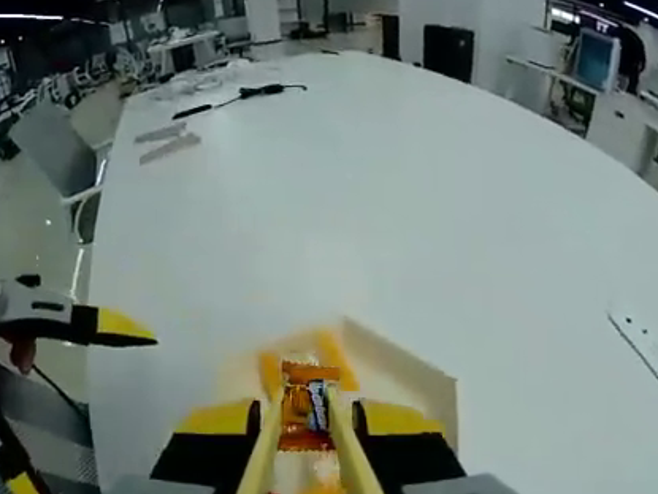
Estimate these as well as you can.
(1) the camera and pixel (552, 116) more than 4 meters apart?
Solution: No.
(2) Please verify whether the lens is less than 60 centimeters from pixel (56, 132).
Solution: No.
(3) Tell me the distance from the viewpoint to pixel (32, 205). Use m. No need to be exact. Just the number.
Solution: 2.26
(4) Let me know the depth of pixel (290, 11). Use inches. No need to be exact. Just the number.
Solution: 204
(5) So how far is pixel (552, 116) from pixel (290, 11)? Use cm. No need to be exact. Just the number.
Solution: 510
